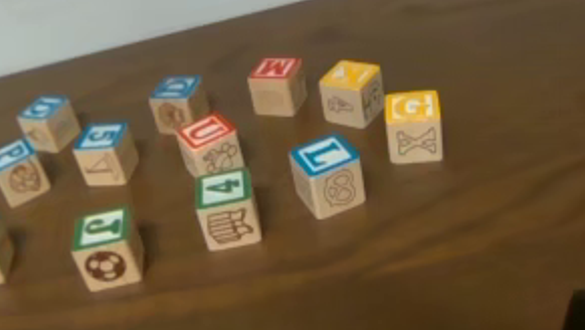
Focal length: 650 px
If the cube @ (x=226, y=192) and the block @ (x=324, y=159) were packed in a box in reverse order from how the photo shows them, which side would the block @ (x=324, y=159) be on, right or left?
left
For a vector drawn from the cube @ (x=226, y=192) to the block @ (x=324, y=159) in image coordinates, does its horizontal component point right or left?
right
